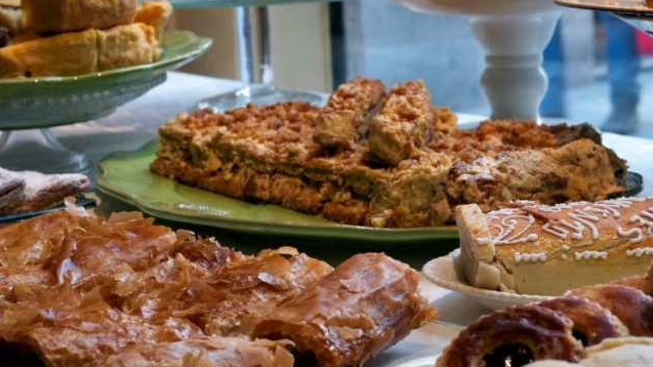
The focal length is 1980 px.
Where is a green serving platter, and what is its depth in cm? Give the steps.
Location: (244, 215)
Edges: (97, 187), (635, 191)
Apparent size = sqrt((635 - 97)^2 + (191 - 187)^2) = 538 px
Physical size ≈ 37.6 cm
Distance = focal length * physical size / apparent size = 1980 * 37.6 / 538 = 138.4 cm
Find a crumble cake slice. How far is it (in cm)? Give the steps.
Location: (369, 184)
Edges: (155, 158), (621, 170)
Apparent size = sqrt((621 - 155)^2 + (170 - 158)^2) = 466 px
Physical size ≈ 32.3 cm
Distance = focal length * physical size / apparent size = 1980 * 32.3 / 466 = 137.2 cm
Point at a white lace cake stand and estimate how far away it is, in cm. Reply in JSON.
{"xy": [506, 5], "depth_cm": 158.1}
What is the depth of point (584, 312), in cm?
101.4
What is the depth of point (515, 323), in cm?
100.3
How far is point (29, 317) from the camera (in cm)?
113.0
